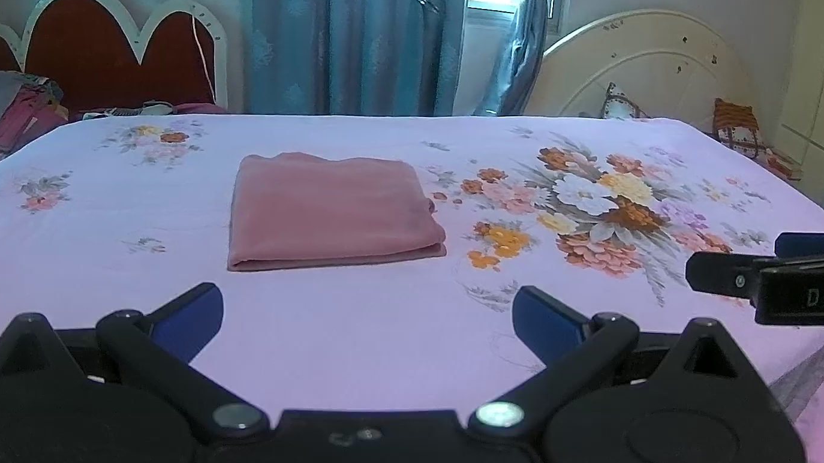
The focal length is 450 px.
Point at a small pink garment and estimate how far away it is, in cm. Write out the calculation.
Location: (331, 207)
Edge pixels: (230, 214), (432, 202)
Apparent span = sqrt((432 - 230)^2 + (214 - 202)^2) = 202 px
True span: about 27.7 cm
Depth = focal length * true span / apparent span = 450 * 27.7 / 202 = 61.7 cm
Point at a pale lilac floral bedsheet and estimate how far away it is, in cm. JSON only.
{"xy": [81, 231], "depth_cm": 50.5}
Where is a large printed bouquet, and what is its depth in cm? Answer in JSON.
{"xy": [591, 207], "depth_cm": 66.2}
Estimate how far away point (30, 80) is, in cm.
138.8
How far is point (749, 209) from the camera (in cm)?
66.2
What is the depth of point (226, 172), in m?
0.697
